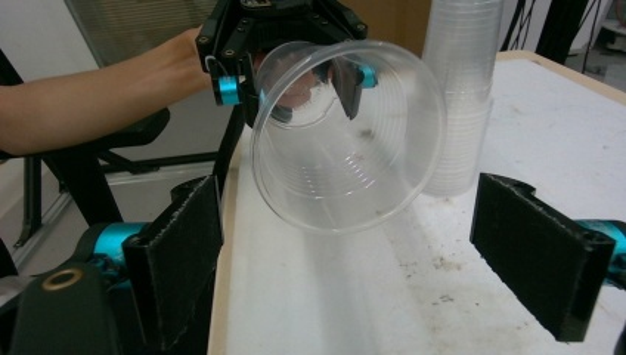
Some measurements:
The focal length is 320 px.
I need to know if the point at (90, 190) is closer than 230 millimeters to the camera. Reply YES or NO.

NO

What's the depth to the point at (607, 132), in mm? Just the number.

371

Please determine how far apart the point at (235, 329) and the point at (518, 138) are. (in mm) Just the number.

372

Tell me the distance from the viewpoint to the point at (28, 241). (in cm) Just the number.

122.5

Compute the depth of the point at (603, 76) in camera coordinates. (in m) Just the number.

1.458

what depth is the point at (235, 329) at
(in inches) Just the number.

9.2

